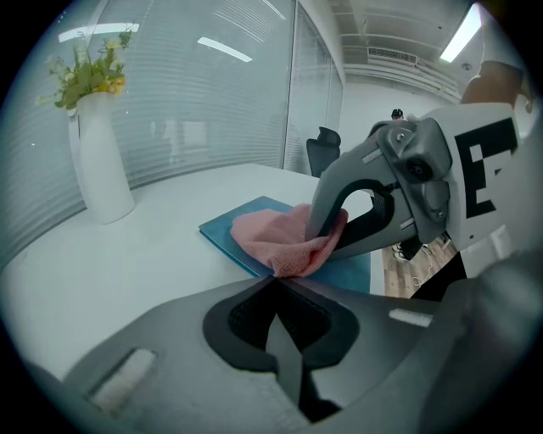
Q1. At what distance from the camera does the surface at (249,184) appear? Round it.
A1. Roughly 37 centimeters

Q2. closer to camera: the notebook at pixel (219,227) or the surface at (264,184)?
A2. The notebook at pixel (219,227)

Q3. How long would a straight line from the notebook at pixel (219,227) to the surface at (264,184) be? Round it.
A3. Roughly 23 centimeters

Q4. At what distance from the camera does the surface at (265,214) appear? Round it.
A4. Roughly 17 centimeters

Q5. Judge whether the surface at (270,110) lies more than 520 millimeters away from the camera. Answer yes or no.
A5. Yes

